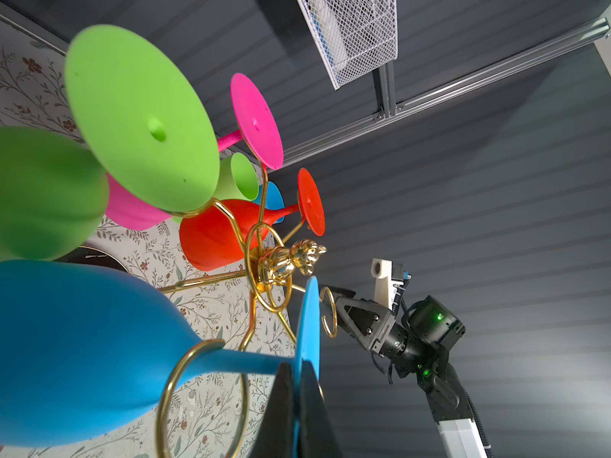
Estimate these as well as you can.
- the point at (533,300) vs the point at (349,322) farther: The point at (533,300).
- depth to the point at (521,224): 27 inches.
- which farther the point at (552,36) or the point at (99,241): The point at (552,36).
